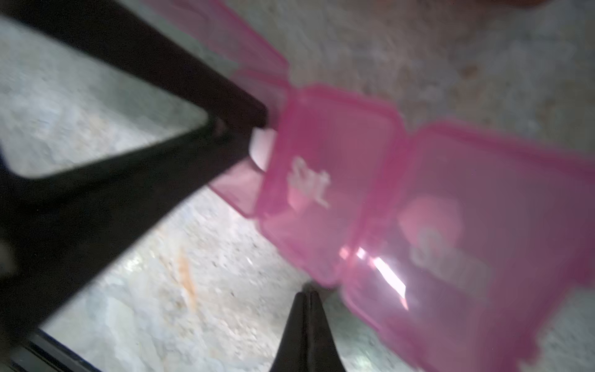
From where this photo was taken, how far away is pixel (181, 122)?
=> In camera coordinates, pixel (181, 122) has a depth of 9.4 cm.
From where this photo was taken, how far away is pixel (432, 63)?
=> In camera coordinates, pixel (432, 63) has a depth of 7.1 cm.
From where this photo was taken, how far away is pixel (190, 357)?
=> In camera coordinates, pixel (190, 357) has a depth of 12.2 cm.
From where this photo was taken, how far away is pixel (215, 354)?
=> In camera coordinates, pixel (215, 354) has a depth of 11.7 cm.
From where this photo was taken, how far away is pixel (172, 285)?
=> In camera coordinates, pixel (172, 285) has a depth of 11.4 cm.
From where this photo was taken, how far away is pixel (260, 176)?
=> In camera coordinates, pixel (260, 176) has a depth of 9.2 cm.
